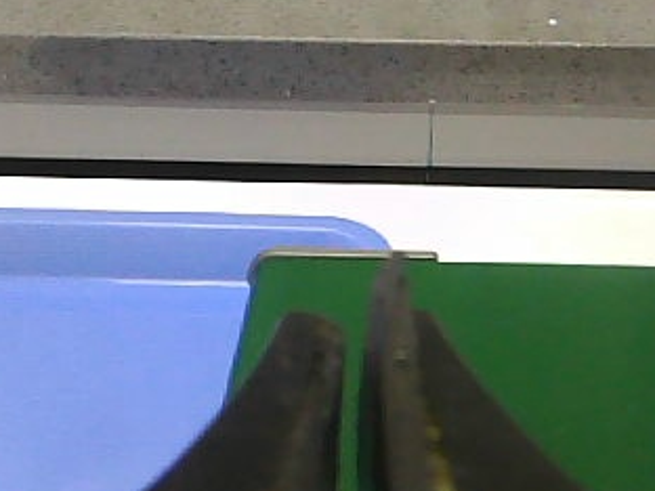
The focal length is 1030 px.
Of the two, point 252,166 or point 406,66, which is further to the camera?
point 252,166

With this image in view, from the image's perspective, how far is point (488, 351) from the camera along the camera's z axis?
39.0cm

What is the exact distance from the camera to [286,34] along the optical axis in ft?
1.929

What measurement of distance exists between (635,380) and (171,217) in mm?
260

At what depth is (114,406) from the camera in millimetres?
465

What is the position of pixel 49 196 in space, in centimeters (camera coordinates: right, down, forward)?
(-16.5, -3.0, 61.9)

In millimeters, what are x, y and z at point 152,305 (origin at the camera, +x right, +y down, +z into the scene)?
(-88, 29, 525)

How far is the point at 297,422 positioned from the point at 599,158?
0.557m

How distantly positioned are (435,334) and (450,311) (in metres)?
0.309

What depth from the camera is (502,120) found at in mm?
604

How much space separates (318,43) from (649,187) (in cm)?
22.2

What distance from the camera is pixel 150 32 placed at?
592 millimetres

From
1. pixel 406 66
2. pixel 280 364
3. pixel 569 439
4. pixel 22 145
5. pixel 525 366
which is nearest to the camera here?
pixel 280 364

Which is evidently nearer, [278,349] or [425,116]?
[278,349]

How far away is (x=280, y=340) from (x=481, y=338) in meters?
0.299

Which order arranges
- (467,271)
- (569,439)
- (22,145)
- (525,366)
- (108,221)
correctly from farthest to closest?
(22,145) → (108,221) → (467,271) → (525,366) → (569,439)

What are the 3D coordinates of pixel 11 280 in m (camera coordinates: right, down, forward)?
(-0.163, 0.017, 0.546)

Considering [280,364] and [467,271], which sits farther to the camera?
[467,271]

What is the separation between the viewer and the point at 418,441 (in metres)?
0.083

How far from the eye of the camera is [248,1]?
63.3 centimetres

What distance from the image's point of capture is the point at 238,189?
0.626 metres

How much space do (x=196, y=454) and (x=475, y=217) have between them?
20.60 inches

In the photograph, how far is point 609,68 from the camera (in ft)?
1.892
